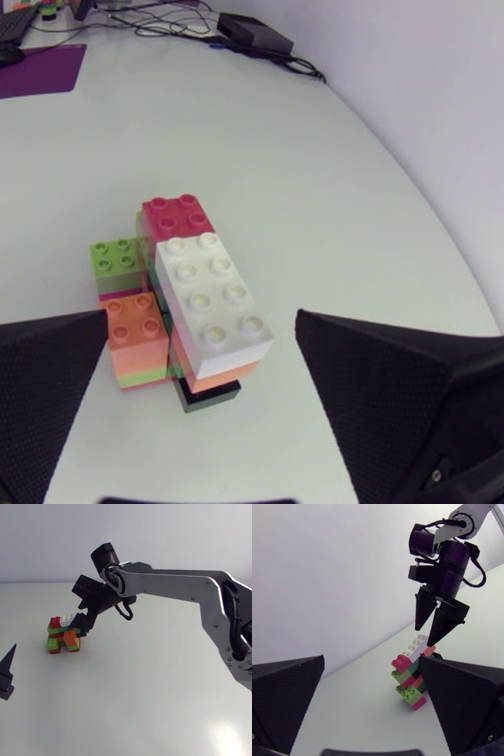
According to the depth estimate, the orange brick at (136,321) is 15.2 centimeters from the camera.
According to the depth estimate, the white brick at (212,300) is 12.7 centimeters from the camera.
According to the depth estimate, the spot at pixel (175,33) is 62.3 centimeters from the camera.
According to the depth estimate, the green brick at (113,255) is 20.2 centimeters from the camera.
